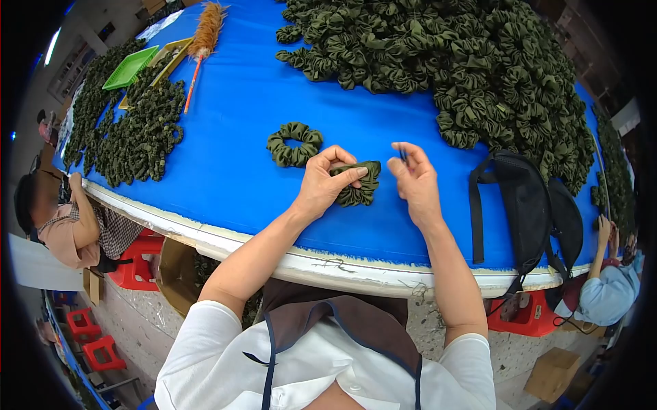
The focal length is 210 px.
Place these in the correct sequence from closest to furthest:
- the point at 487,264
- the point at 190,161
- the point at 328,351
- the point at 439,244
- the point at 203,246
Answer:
the point at 328,351
the point at 439,244
the point at 487,264
the point at 203,246
the point at 190,161

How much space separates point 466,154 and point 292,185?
37.0 cm

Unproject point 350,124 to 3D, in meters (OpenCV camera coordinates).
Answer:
(0.043, -0.161, 0.422)

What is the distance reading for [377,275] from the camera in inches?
13.45

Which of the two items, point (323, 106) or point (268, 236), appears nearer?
point (268, 236)

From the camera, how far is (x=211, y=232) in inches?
14.89

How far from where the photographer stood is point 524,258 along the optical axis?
0.274m

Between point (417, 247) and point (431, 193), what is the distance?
0.382 ft

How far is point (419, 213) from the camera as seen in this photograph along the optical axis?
0.290 m

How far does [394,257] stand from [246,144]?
1.256 ft

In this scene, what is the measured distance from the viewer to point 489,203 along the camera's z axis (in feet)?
1.157

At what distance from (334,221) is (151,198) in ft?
1.626

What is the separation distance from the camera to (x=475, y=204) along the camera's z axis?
0.350 metres

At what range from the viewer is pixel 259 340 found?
211mm

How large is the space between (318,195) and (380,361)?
0.243m

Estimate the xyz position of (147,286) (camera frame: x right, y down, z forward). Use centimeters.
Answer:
(-158.2, 74.4, 118.6)

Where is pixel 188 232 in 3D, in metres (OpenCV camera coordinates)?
(-0.311, 0.069, 0.383)

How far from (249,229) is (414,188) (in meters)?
0.295

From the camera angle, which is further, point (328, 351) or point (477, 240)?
point (477, 240)

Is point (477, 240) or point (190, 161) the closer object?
point (477, 240)

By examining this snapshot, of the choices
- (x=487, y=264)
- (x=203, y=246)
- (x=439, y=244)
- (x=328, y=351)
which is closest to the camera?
(x=328, y=351)

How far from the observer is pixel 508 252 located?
32.2 cm

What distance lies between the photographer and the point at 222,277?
0.994 ft
